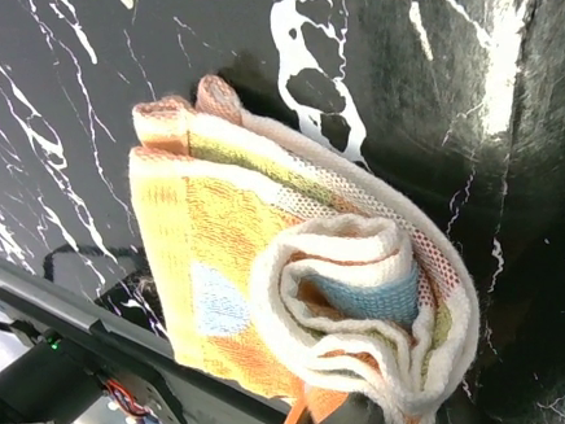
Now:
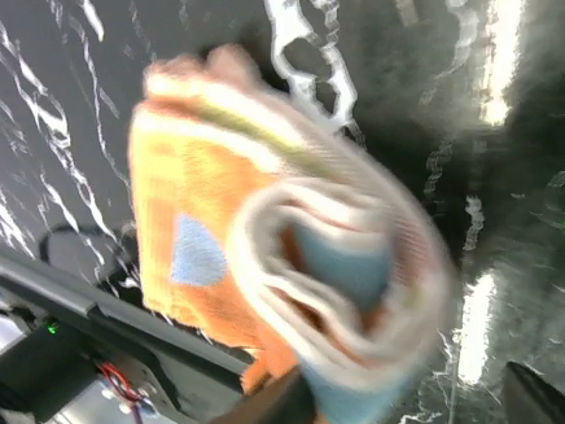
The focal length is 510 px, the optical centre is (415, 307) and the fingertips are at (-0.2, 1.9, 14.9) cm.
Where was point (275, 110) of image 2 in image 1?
[273, 141]
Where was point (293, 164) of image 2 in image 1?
[299, 193]
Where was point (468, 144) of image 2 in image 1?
[493, 186]
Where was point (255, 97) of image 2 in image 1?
[251, 129]
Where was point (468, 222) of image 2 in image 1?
[494, 266]
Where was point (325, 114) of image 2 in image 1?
[336, 148]
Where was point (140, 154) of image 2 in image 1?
[143, 202]
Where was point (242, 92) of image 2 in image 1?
[236, 124]
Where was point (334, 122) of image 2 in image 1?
[347, 156]
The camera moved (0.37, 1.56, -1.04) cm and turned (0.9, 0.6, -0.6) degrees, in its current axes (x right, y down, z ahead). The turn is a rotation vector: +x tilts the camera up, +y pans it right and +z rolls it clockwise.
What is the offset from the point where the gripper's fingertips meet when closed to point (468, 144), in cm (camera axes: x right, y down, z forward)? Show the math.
Match in image 1: (493, 186)
Lens distortion: small
Corrected for the turn = (493, 186) rotated by (-0.9, -0.6, 0.6) degrees = (488, 195)
Parallax in y = 195 − 144 = 51 px
Pixels from centre = 195 − 307 = -112 px
Depth = (focal length × move down − pixels from centre × move ahead) / parallax = (510 × 1.56 − (-112) × (-1.04)) / 51 = (795.6 − 116.48) / 51 = 679.12 / 51 = 13.3 cm
Right of the camera = (x − centre x) × depth / focal length = (468 − 415) × 13.3 / 510 = 1.4 cm
Down from the camera = (y − centre y) × depth / focal length = (144 − 307) × 13.3 / 510 = -4.3 cm
From the fingertips = (right, down, depth) − fingertips = (1.4, -4.3, 13.3) − (-0.2, 1.9, 14.9) = (1.6, -6.2, -1.6) cm
Between the fingers? no
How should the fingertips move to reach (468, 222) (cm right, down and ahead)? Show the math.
Match in image 1: (494, 266)
Lens distortion: small
Corrected for the turn = (494, 266) rotated by (-0.9, -0.6, 0.6) degrees = (489, 275)
Parallax in y = 275 − 222 = 53 px
Pixels from centre = 275 − 307 = -32 px
Depth = (focal length × move down − pixels from centre × move ahead) / parallax = (510 × 1.56 − (-32) × (-1.04)) / 53 = (795.6 − 33.28) / 53 = 762.32 / 53 = 14.4 cm
Right of the camera = (x − centre x) × depth / focal length = (468 − 415) × 14.4 / 510 = 1.5 cm
Down from the camera = (y − centre y) × depth / focal length = (222 − 307) × 14.4 / 510 = -2.4 cm
From the fingertips = (right, down, depth) − fingertips = (1.5, -2.4, 14.4) − (-0.2, 1.9, 14.9) = (1.7, -4.3, -0.5) cm
Between the fingers? no
